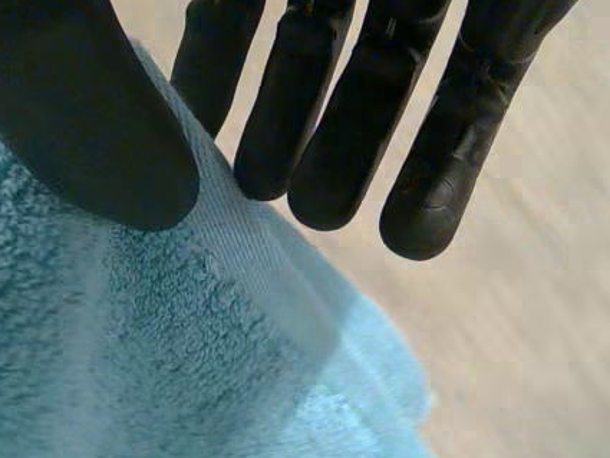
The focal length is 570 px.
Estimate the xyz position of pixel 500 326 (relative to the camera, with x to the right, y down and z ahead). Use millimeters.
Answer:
(179, 90, 541)

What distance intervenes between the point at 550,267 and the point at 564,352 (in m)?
0.079

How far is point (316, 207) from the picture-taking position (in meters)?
0.141

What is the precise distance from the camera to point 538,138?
1.711ft

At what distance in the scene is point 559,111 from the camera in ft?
1.696

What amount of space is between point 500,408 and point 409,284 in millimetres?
143

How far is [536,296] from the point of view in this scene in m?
0.535

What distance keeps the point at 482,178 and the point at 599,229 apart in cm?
10.7

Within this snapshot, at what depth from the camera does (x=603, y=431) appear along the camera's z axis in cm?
53.7

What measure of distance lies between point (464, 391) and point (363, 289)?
135 mm

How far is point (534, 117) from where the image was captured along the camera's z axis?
0.520 meters

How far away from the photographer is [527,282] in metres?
0.534

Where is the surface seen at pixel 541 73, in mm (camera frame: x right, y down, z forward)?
(204, -134, 516)

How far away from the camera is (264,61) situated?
0.544 metres

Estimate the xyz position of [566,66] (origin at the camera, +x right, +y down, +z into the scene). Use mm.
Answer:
(222, -139, 513)

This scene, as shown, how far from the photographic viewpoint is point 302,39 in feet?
0.488
